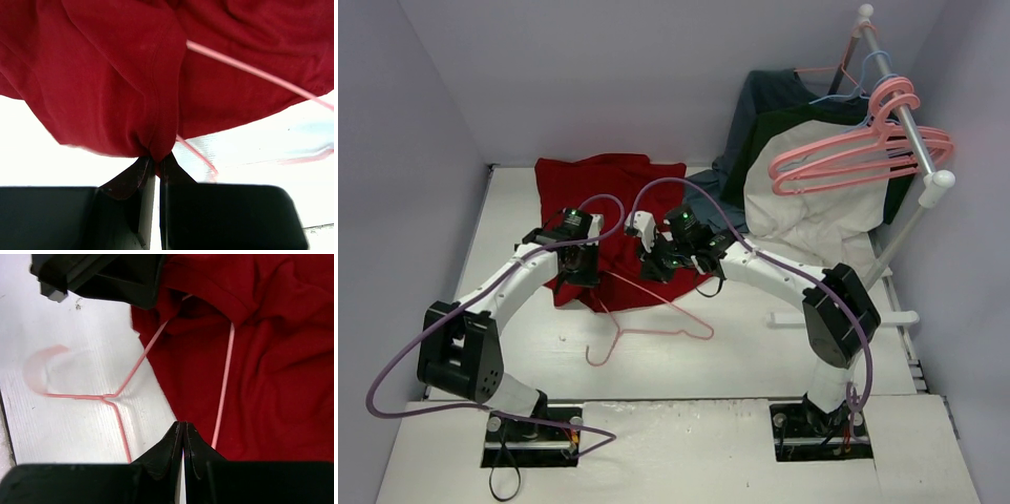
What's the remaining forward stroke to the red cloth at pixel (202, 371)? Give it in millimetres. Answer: 107 mm
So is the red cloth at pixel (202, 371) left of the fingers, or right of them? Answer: right
